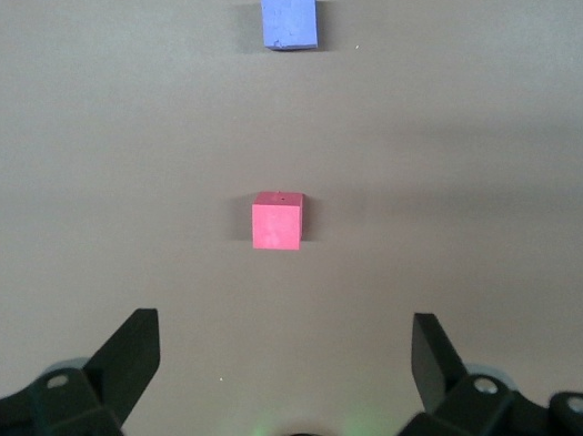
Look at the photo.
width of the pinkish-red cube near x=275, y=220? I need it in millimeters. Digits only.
65
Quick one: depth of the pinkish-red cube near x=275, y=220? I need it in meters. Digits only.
0.544
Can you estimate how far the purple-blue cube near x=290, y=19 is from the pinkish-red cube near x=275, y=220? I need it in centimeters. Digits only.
24.2
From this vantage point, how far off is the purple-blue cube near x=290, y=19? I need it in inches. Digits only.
19.2
